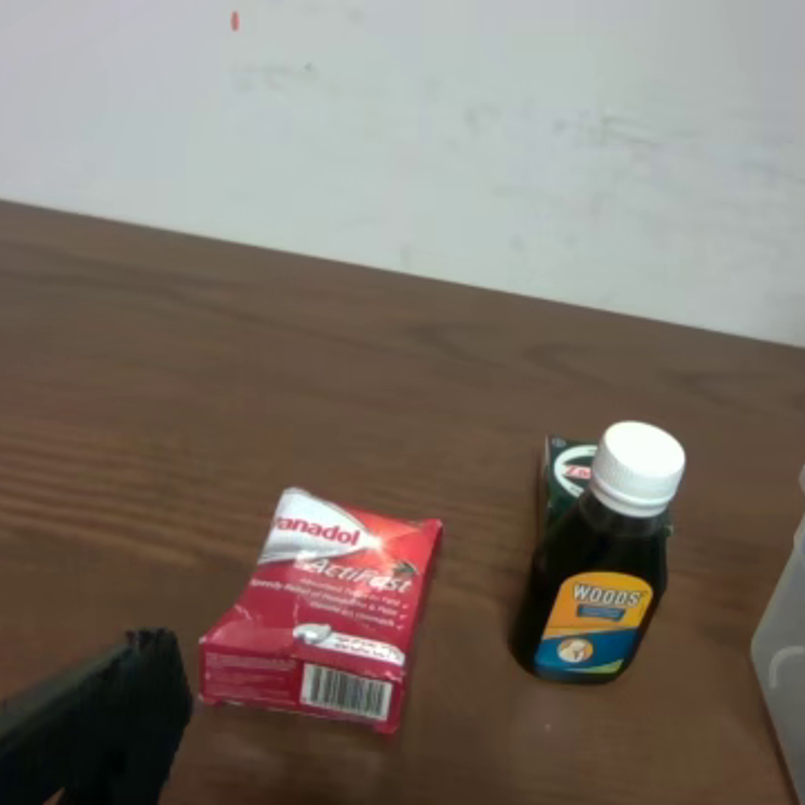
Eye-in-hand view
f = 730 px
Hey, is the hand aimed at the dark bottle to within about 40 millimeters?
no
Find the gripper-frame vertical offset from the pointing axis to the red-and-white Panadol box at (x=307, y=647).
110 millimeters down
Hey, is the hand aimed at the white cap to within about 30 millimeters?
no
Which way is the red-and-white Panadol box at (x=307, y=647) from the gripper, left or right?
left
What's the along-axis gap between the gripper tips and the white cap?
141 millimeters
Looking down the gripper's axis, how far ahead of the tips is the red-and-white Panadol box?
113 millimeters
